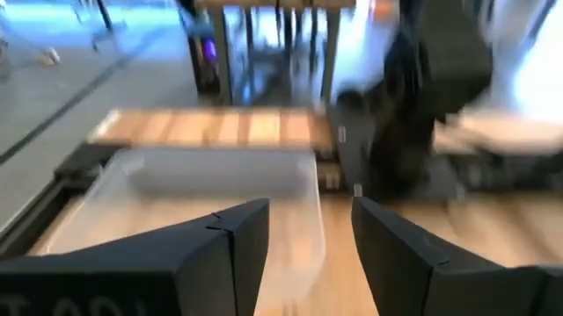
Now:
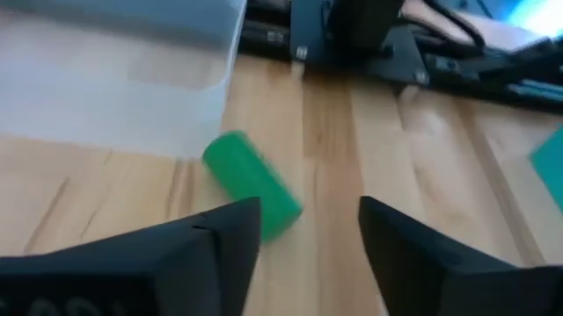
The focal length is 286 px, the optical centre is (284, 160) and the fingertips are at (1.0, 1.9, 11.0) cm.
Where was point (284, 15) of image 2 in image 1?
[333, 159]
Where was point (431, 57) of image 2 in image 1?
[465, 169]
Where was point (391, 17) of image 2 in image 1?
[424, 152]
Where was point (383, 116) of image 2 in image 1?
[438, 230]
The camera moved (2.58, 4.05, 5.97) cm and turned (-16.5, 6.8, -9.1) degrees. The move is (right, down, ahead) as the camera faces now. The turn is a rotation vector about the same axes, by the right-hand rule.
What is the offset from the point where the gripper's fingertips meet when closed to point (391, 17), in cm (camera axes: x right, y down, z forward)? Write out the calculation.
In image 1: (424, 152)
Lens distortion: small
Corrected for the turn = (424, 152) rotated by (16.5, -6.8, 9.1) degrees = (395, 89)
Parallax in y = 89 - 17 = 72 px
Pixels from centre = 89 - 160 = -71 px
Depth = (focal length * move down - pixels from centre * move ahead) / parallax = (286 * 4.05 - (-71) * 5.97) / 72 = (1158.3 - (-423.87)) / 72 = 1582.17 / 72 = 22.0 cm
Right of the camera ~ 8.3 cm
Down from the camera ~ -11.2 cm
Offset = (right, down, depth) - fingertips = (8.3, -11.2, 22.0) - (1.0, 1.9, 11.0) = (7.3, -13.1, 11.0) cm
If I closed now, would that point be between the fingertips? no
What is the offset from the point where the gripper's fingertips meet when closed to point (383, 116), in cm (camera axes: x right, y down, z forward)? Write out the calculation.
In image 1: (438, 230)
Lens distortion: small
Corrected for the turn = (438, 230) rotated by (16.5, -6.8, 9.1) degrees = (387, 164)
Parallax in y = 164 - 116 = 48 px
Pixels from centre = 164 - 160 = 4 px
Depth = (focal length * move down - pixels from centre * move ahead) / parallax = (286 * 4.05 - 4 * 5.97) / 48 = (1158.3 - 23.88) / 48 = 1134.42 / 48 = 23.6 cm
Right of the camera = (x - centre x) * depth / focal length = (383 - 284) * 23.6 / 286 = 8.2 cm
Down from the camera = (y - centre y) * depth / focal length = (116 - 160) * 23.6 / 286 = -3.6 cm
Offset = (right, down, depth) - fingertips = (8.2, -3.6, 23.6) - (1.0, 1.9, 11.0) = (7.2, -5.5, 12.6) cm
If I closed now, would that point be between the fingertips? no
